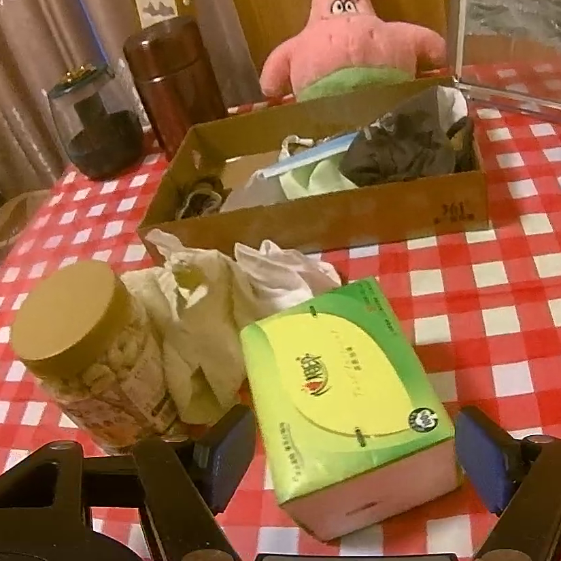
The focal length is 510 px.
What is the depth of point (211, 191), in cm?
54.4
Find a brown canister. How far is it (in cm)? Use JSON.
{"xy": [166, 54], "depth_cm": 57.0}
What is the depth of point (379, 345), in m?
0.289
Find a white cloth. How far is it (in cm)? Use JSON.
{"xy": [200, 297], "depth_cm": 36.1}
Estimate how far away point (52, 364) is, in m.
0.276
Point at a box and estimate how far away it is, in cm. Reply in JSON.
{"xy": [355, 426], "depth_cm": 25.4}
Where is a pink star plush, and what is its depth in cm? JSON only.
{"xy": [347, 48], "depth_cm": 55.7}
